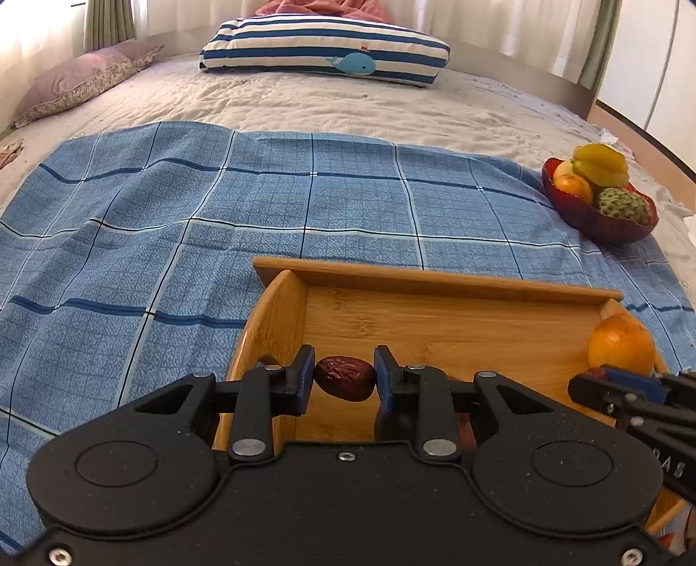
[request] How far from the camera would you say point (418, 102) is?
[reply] around 68.1 cm
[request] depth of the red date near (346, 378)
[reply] around 13.2 cm
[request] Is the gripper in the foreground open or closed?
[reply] Closed around an object.
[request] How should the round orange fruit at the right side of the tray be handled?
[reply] It should be grasped gently around its sides so that it is neither bruised nor allowed to roll away.
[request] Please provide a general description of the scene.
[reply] A black robotic gripper is positioned over a wooden tray resting on a blue checked cloth, with part of another black device visible at the right. A red bowl of fruit stands on the cloth to the right, and an orange fruit sits near the right side of the tray. Behind them is a light-coloured bed-like surface with a striped pillow bearing a whale design, and pale curtains hang in the background.
